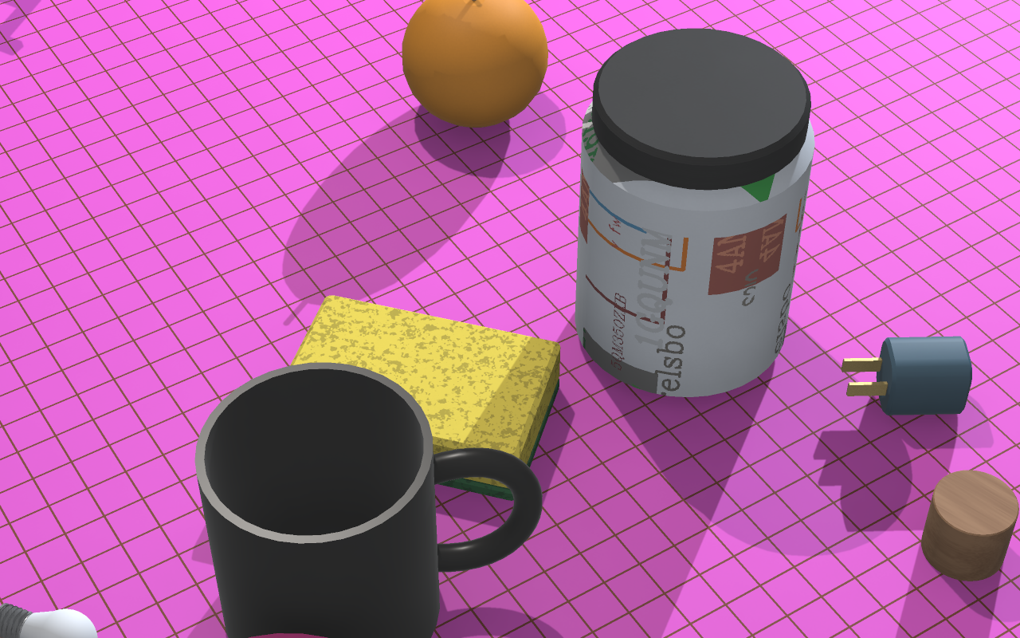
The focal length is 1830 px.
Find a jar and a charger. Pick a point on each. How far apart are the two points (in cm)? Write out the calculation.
Jar: at (691, 210), depth ≈ 64.3 cm
Charger: at (916, 376), depth ≈ 69.4 cm
Difference across the image ≈ 10.9 cm
Depth difference = 69.4 - 64.3 = 5.1 cm
Straight-line distance = sqrt(difference across the image^2 + depth difference^2) = sqrt(10.9^2 + 5.1^2) = 12.0 cm
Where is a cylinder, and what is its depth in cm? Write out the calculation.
Location: (969, 525)
Edges: (956, 578), (983, 472)
Apparent span = sqrt((983 - 956)^2 + (578 - 472)^2) = 109 px
Actual span ≈ 3.9 cm
Depth = focal length * actual span / apparent span = 1830 * 3.9 / 109 = 65.5 cm
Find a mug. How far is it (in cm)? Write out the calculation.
Location: (335, 480)
Edges: (201, 500), (542, 500)
Apparent span = 542 - 201 = 341 px
Actual span ≈ 11.6 cm
Depth = focal length * actual span / apparent span = 1830 * 11.6 / 341 = 62.3 cm
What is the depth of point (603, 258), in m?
0.68
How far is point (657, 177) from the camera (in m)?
0.64
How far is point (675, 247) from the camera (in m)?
0.66
